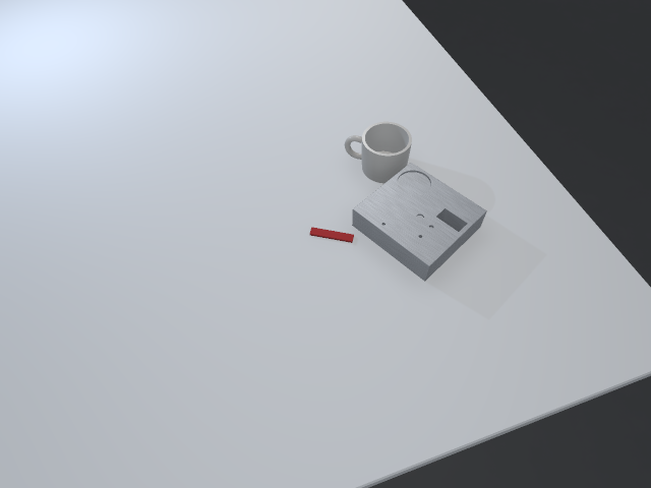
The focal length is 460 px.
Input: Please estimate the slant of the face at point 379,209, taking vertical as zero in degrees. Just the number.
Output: 90
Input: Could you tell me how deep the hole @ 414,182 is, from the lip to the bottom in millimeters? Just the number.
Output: 4
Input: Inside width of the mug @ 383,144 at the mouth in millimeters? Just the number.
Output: 69
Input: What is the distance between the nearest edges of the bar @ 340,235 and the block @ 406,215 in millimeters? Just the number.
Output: 13
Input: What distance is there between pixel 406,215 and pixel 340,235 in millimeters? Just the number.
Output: 103
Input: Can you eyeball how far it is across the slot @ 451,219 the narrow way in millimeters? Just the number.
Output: 21
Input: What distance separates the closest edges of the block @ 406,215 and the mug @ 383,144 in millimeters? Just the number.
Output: 8
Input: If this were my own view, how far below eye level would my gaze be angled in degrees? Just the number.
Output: 55
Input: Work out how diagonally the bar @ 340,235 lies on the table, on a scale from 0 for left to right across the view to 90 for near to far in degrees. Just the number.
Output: 14
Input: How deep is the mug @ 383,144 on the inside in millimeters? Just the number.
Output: 59
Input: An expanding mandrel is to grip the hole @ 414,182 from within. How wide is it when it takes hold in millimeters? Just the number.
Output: 52
